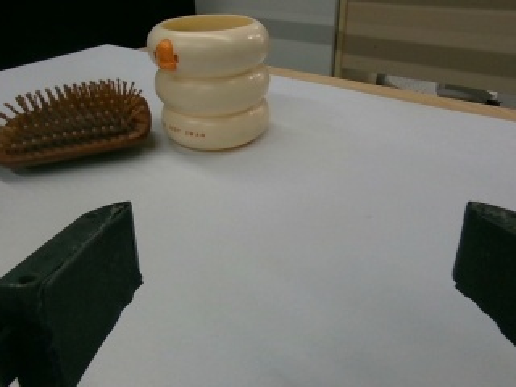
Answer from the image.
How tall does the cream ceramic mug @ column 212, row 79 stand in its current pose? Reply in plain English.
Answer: It's 10.0cm tall.
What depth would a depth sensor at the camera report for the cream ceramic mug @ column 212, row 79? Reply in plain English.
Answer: It's 28.0cm away.
